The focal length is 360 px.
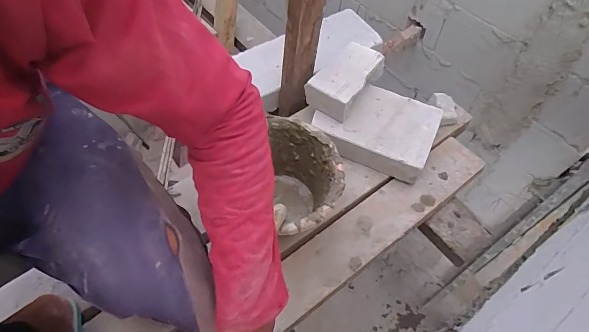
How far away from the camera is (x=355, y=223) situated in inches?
32.46

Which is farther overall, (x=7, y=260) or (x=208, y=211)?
(x=7, y=260)

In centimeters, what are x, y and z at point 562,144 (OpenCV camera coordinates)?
(84.8, -6.8, 113.1)

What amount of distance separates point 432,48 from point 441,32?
72 millimetres

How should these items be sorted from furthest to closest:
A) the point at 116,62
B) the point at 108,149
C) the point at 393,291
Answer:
the point at 393,291 → the point at 108,149 → the point at 116,62

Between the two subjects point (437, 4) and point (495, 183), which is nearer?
point (437, 4)

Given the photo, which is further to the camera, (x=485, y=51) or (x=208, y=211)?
(x=485, y=51)

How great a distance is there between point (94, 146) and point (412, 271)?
8.212ft

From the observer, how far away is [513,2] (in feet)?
3.356

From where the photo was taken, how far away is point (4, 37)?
186 mm

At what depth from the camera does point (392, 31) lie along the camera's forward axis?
145.8 centimetres

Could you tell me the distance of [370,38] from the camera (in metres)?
1.095

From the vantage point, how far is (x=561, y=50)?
3.246 feet

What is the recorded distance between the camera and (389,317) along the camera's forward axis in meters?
2.528

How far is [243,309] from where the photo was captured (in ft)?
1.072

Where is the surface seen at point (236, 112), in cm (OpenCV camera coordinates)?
(-5.4, -5.0, 33.4)

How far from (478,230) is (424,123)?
0.976ft

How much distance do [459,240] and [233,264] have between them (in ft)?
2.321

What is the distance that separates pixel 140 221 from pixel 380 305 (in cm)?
255.1

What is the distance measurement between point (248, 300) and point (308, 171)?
0.500 meters

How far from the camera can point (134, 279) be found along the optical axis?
330mm

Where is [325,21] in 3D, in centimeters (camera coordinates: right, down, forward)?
(9.9, -46.2, 114.0)

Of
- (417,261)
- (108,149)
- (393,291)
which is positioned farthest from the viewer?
(393,291)
